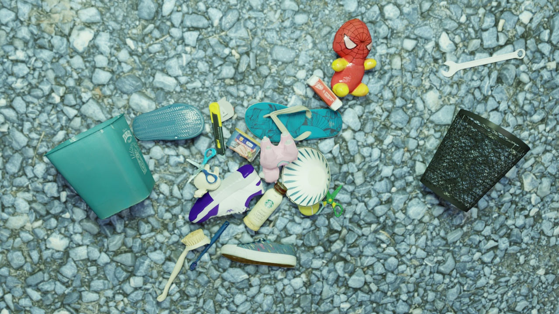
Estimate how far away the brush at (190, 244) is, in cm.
122.5
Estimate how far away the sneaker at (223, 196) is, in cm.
119.1
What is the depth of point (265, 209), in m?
1.18
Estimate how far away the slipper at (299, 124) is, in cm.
118.0
